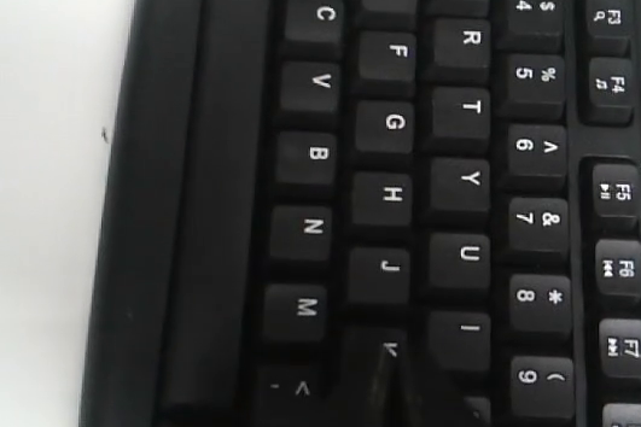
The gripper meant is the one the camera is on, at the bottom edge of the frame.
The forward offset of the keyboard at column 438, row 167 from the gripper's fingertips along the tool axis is 45 millimetres.
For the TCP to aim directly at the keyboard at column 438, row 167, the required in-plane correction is 12 millimetres right and 41 millimetres up.
